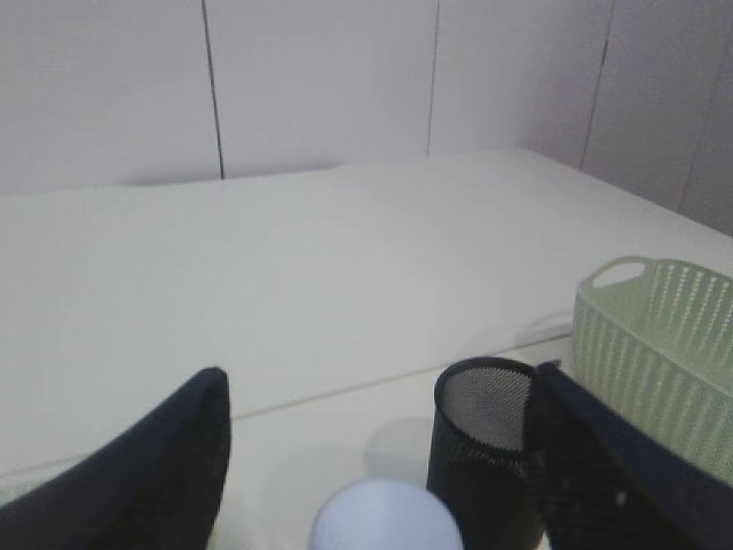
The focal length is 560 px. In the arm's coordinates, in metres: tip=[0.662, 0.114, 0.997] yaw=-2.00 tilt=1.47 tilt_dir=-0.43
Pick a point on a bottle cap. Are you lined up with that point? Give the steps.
Bottle cap: pixel (383, 527)
Spot straight below the gripper: (366, 532)
Gap right in the picture ≈ 0.005 m
Gap up in the picture ≈ 0.002 m
Picture right, in the arm's axes = (cos(yaw), sin(yaw)) = (cos(-2.00), sin(-2.00)) = (-0.416, -0.909)
Picture up, in the arm's axes = (-sin(yaw), cos(yaw)) = (0.909, -0.416)
Move = gap right × picture right + gap up × picture up = 0.005 × (-0.416, -0.909) + 0.002 × (0.909, -0.416) = (0.000, -0.005) m
New position = tip + move = (0.662, 0.114) + (0.000, -0.005) = (0.662, 0.109) m
Distance to move = √(0.000² + (-0.005)²) = 0.005 m
Lined up (within 0.02 m)? 0.005 < 0.02, so yes
